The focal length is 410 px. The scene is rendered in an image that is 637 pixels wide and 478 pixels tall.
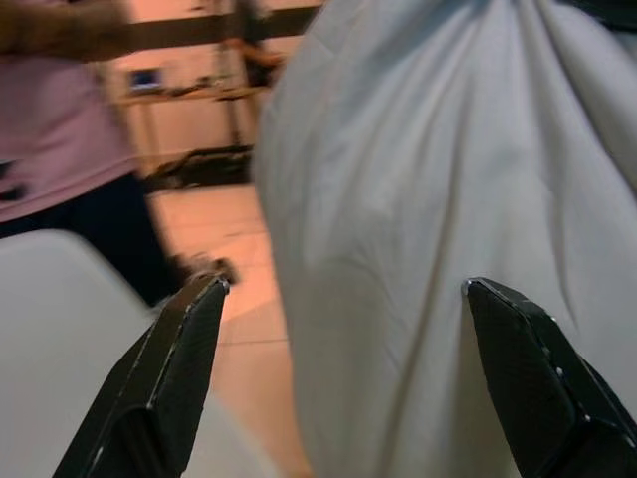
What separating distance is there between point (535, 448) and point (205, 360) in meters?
0.070

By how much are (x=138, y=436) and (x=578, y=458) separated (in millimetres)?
73

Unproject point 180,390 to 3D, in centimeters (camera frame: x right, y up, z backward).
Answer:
(-2.6, -2.8, -7.4)

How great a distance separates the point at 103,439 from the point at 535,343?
7.7cm

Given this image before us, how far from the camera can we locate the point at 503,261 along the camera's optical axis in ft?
0.387

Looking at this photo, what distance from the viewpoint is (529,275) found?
0.114m

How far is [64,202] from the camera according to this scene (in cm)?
60.7

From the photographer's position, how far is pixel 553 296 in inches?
4.33

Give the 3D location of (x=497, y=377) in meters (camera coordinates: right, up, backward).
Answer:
(0.040, -0.032, -0.092)

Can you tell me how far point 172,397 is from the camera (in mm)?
71

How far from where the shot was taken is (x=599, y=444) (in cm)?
6.4

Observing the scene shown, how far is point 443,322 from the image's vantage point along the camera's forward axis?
0.398 feet

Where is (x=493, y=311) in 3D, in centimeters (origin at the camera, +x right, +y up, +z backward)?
(4.0, -1.7, -9.5)

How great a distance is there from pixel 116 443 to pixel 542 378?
74 millimetres

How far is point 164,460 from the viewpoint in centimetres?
7.3

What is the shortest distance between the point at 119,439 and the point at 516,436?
7.5cm

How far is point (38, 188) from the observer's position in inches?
23.16
